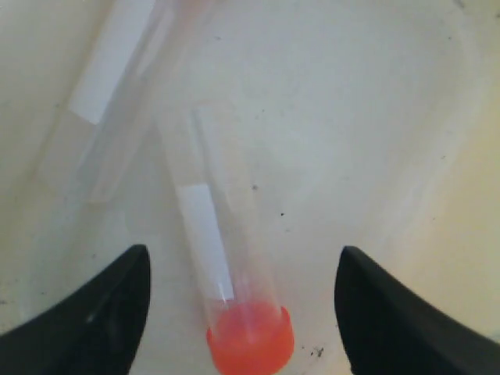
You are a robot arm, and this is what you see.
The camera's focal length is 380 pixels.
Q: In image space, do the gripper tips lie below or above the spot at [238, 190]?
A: below
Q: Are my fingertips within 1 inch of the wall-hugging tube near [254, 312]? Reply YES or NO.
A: NO
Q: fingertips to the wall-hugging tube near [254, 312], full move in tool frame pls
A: right 0.3 cm / down 3.8 cm / forward 2.6 cm
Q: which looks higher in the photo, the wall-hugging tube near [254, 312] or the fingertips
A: the fingertips
